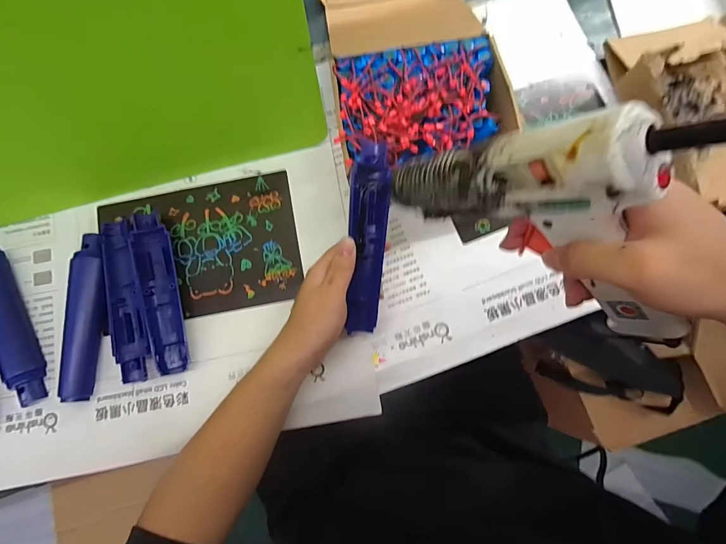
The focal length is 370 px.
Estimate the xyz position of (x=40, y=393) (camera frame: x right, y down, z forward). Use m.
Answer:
(-0.318, 0.120, 0.350)

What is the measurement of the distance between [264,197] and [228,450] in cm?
25.1

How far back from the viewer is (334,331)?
1.007 ft

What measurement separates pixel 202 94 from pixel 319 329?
1.507 feet

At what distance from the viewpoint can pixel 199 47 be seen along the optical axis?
53.8 centimetres

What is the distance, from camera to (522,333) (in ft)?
1.214

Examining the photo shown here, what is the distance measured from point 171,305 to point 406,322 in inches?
9.40

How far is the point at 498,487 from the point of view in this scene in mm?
404

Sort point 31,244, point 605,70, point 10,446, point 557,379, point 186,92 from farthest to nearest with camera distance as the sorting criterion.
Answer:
1. point 557,379
2. point 186,92
3. point 605,70
4. point 31,244
5. point 10,446

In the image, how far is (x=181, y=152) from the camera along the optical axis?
0.551 meters

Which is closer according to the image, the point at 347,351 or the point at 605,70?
the point at 347,351

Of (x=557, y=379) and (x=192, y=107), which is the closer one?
(x=192, y=107)

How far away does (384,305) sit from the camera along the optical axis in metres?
0.378

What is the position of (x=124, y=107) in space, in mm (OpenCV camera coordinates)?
(-304, -209, 464)

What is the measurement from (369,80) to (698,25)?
1.254ft

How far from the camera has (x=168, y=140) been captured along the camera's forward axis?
0.529 meters

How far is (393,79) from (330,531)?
47.6cm

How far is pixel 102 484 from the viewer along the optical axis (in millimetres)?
443

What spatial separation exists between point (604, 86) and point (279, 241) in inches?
15.77

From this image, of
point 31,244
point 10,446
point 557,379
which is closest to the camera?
point 10,446

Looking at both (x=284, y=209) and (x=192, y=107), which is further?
(x=192, y=107)

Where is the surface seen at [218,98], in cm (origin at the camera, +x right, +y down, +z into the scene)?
(-22.9, -27.1, 58.0)

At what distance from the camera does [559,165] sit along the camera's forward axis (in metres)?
0.185
